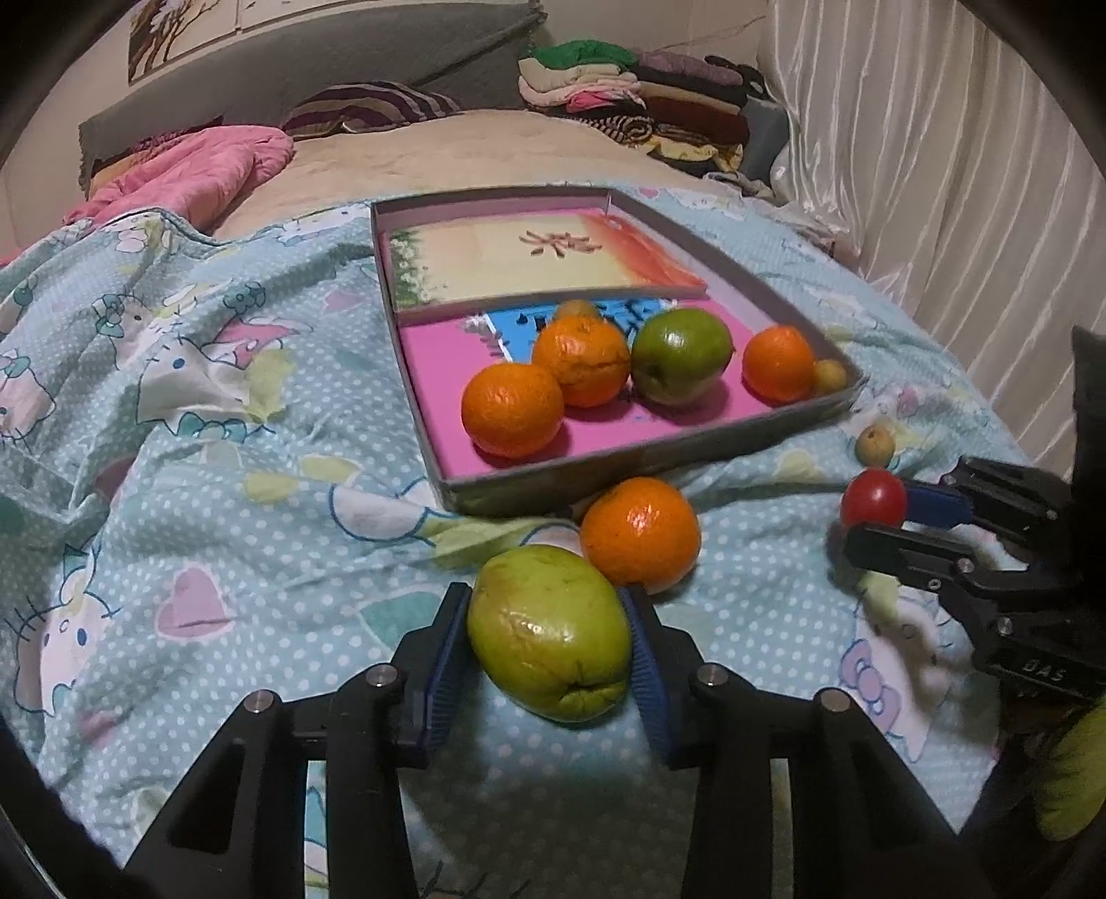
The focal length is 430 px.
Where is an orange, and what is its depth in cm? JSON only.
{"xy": [643, 535], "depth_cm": 12.2}
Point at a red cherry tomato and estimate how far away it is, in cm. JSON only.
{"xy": [877, 494], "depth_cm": 12.0}
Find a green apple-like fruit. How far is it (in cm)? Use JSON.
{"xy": [547, 619], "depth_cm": 9.2}
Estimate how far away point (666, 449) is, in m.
0.138
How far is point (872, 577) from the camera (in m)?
0.147
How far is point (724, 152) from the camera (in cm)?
124.7
